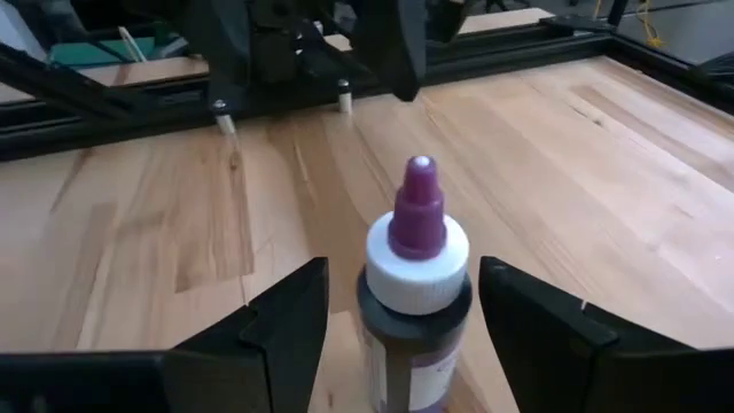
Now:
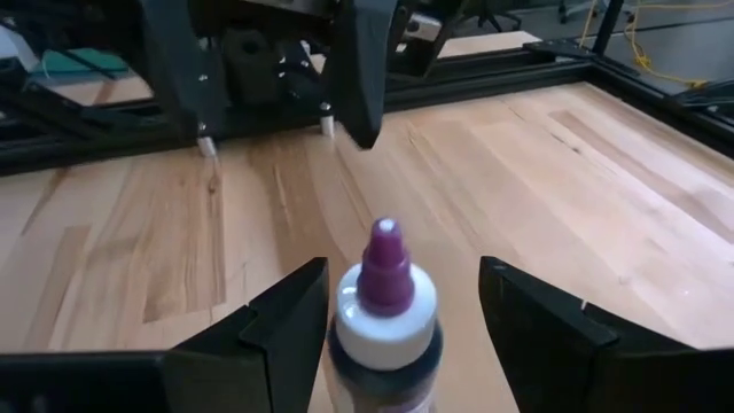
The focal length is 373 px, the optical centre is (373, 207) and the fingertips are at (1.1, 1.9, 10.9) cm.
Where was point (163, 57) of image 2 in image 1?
[215, 10]
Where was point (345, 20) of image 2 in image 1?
out of view
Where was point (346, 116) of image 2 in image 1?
[384, 70]
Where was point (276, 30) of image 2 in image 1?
out of view
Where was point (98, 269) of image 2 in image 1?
[127, 242]
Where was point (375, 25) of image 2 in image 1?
out of view
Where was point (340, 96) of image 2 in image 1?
[375, 53]
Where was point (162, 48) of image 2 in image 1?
[213, 1]
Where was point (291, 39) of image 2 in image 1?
[317, 8]
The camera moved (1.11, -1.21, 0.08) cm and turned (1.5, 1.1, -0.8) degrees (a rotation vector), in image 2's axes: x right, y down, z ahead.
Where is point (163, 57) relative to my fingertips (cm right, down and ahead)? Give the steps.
In image 1: (215, 10)
Lens distortion: small
With the camera's turn undone = (215, 10) rotated by (-1.5, -1.1, 0.8) degrees = (211, 19)
Parallax in x = 211 − 163 = 48 px
Pixels from centre = 211 − 373 = -162 px
Depth = (focal length × move right − pixels from centre × move ahead) ÷ parallax = (373 × 1.11 − (-162) × 0.08) ÷ 48 = (414.03 − (-12.96)) ÷ 48 = 426.99 ÷ 48 = 8.9 cm
Right of the camera = (x − centre x) × depth ÷ focal length = (163 − 373) × 8.9 ÷ 373 = -5.0 cm
Down from the camera = (y − centre y) × depth ÷ focal length = (57 − 207) × 8.9 ÷ 373 = -3.6 cm
Offset = (right, down, depth) − fingertips = (-5.0, -3.6, 8.9) − (1.1, 1.9, 10.9) = (-6.1, -5.5, -2.0) cm
Between the fingers? no
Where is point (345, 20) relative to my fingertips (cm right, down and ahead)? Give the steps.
In image 1: out of view, so can't triangulate
Depth ≈ 13.4 cm
Right of the camera = (x − centre x) × depth ÷ focal length = (345 − 373) × 13.4 ÷ 373 = -1.0 cm
Down from the camera = (y − centre y) × depth ÷ focal length = (20 − 207) × 13.4 ÷ 373 = -6.7 cm
Offset = (right, down, depth) − fingertips = (-1.0, -6.7, 13.4) − (1.1, 1.9, 10.9) = (-2.1, -8.6, 2.5) cm
Between the fingers? no
